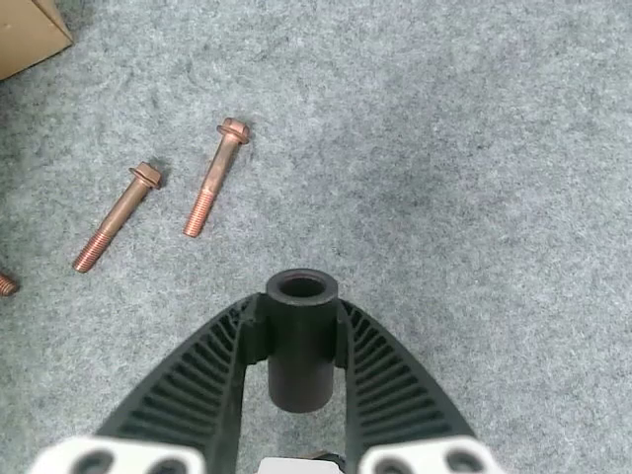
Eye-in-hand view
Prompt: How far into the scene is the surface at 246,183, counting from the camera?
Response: 27.8 cm

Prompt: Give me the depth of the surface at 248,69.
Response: 28.9 cm

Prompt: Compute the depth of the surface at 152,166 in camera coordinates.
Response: 26.8 cm

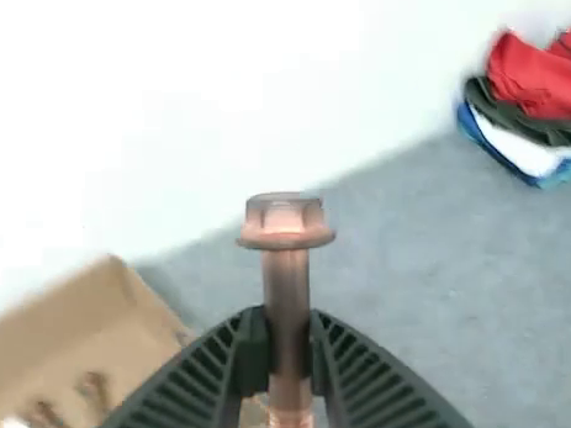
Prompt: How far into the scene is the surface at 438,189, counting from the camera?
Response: 58.5 cm

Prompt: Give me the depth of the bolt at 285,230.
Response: 11.5 cm

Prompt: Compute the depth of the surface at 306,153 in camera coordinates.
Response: 55.5 cm

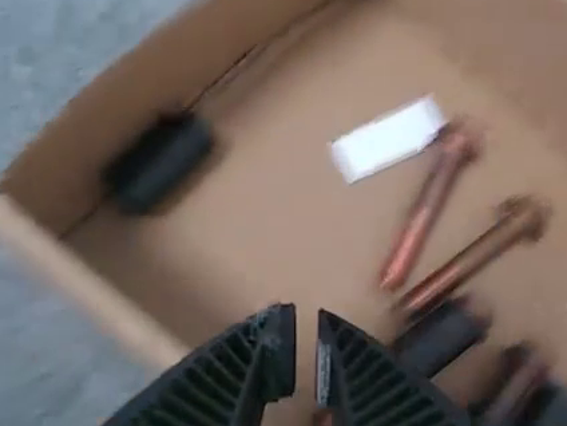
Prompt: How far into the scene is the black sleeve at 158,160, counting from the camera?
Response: 19.8 cm

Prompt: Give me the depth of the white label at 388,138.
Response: 24.0 cm

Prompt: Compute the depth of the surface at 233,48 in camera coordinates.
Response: 21.2 cm

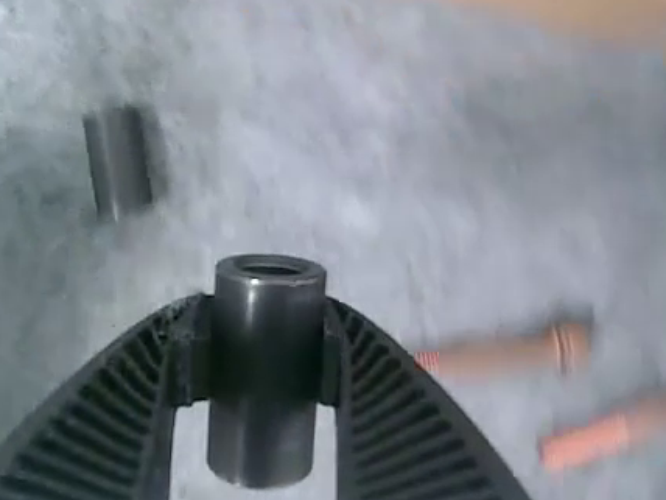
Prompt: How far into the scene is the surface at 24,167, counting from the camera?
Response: 23.6 cm

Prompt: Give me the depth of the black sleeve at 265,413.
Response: 12.1 cm

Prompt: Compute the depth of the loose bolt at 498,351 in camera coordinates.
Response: 23.7 cm

